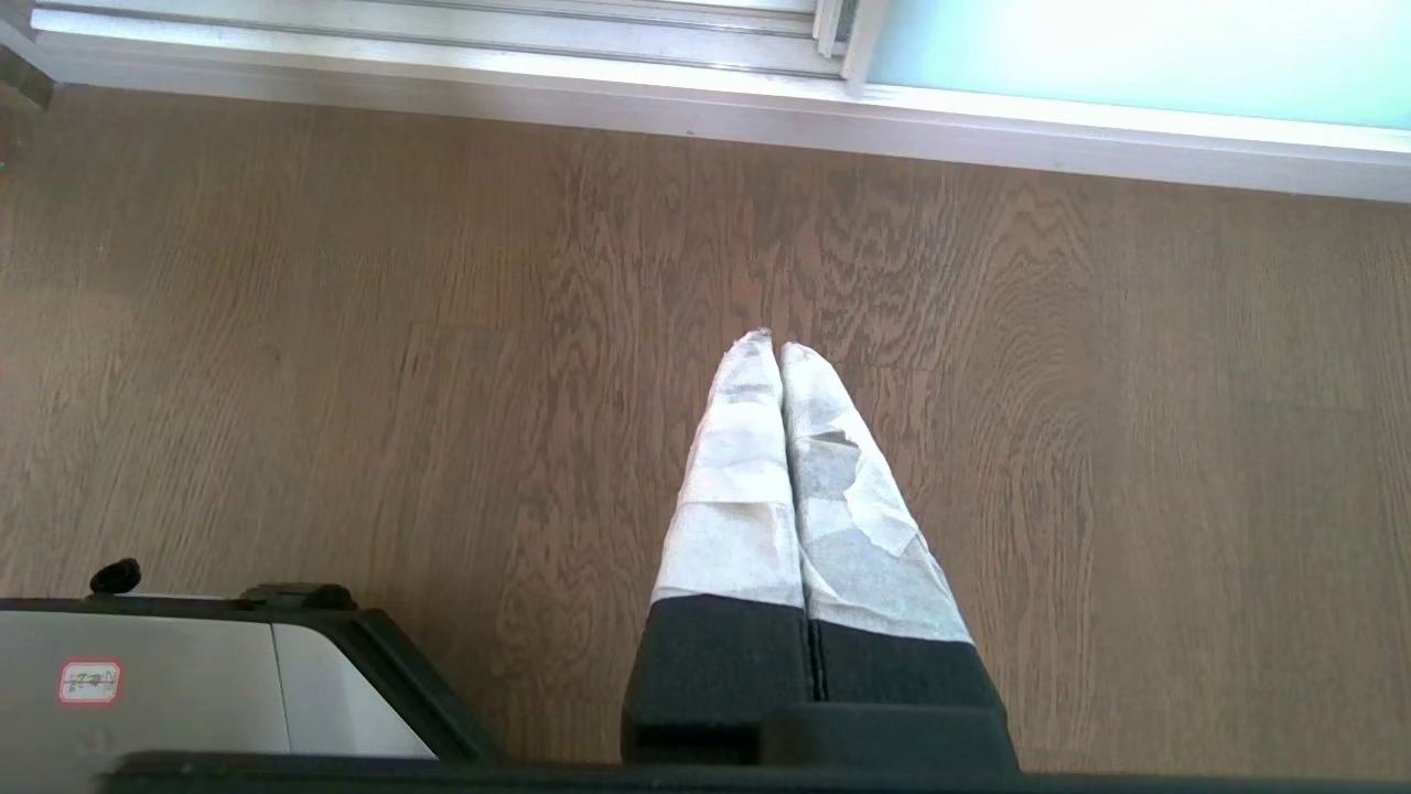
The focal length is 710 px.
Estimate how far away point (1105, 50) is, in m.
0.550
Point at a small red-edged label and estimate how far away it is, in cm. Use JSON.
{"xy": [88, 682], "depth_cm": 36.3}
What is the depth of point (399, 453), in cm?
63.7
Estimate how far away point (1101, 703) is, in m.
0.605
